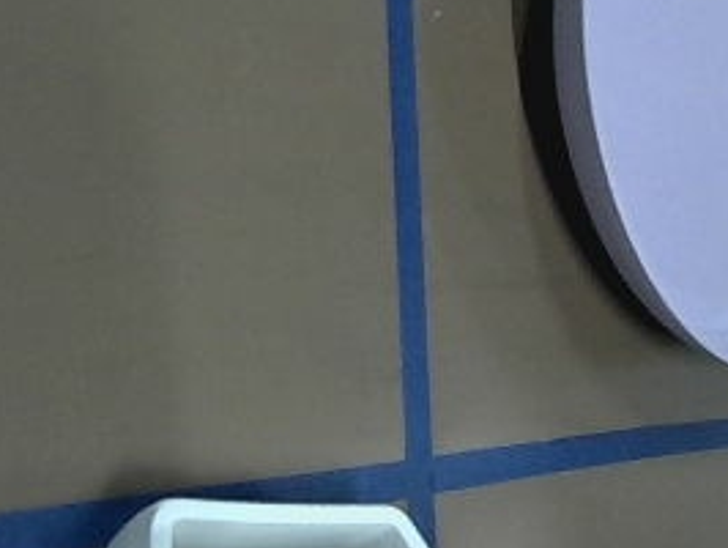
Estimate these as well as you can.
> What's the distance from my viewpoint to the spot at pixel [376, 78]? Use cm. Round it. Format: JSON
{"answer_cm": 32}
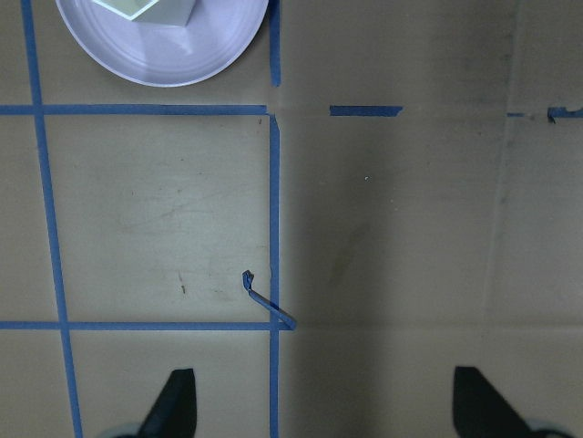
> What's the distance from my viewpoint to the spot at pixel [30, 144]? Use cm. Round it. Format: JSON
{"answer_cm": 43}
